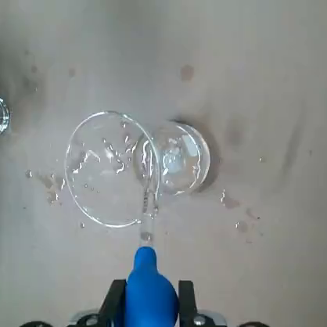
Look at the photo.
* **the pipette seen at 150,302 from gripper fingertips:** 2.3 cm
